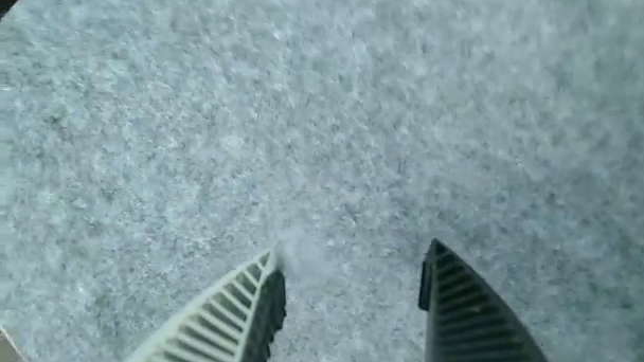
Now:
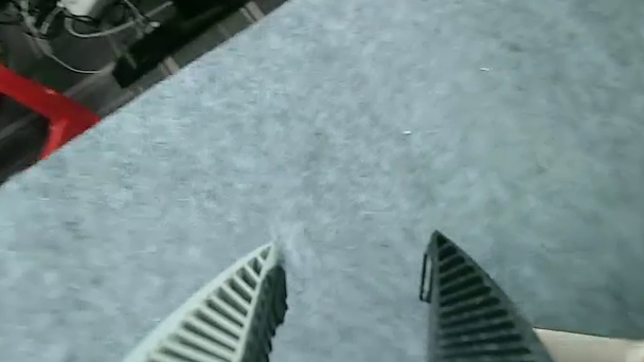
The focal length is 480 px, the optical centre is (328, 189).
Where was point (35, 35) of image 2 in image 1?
out of view
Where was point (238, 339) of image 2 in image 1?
on the gripper
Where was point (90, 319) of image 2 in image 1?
[115, 247]
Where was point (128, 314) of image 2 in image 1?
[162, 237]
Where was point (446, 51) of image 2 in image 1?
out of view
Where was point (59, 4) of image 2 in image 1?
out of view
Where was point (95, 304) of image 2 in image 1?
[117, 228]
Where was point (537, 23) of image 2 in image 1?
out of view
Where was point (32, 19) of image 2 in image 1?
out of view
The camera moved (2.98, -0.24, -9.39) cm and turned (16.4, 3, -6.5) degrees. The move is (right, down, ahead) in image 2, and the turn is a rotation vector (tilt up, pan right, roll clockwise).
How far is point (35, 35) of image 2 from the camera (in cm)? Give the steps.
In image 1: out of view, so can't triangulate
Estimated depth ≈ 140.3 cm
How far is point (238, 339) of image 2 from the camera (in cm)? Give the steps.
In image 1: it moves with the camera, so can't triangulate
Estimated depth ≈ 9.7 cm
